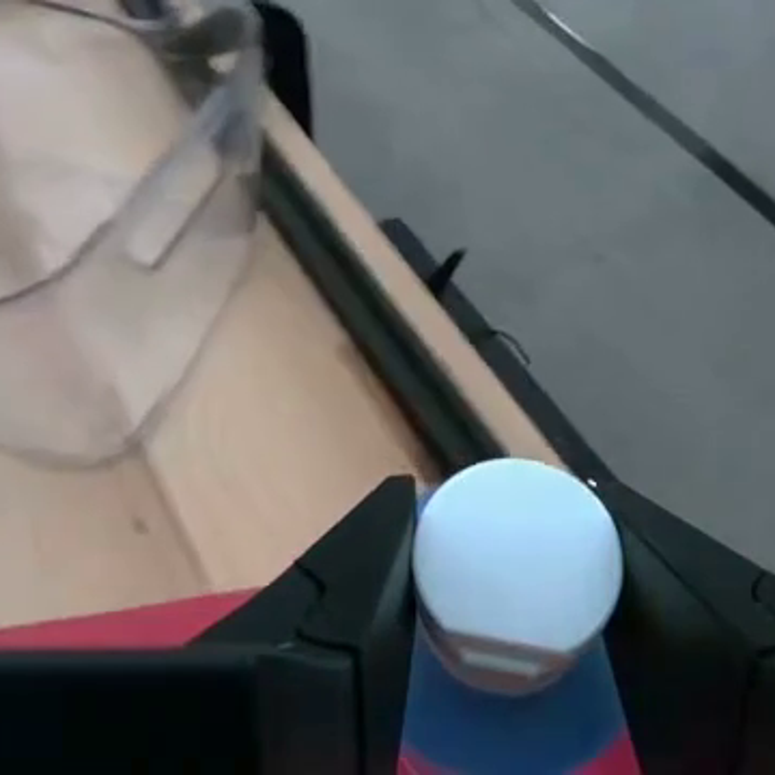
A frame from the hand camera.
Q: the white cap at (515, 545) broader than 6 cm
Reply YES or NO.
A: NO
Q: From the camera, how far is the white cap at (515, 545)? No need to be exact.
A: roughly 9 cm
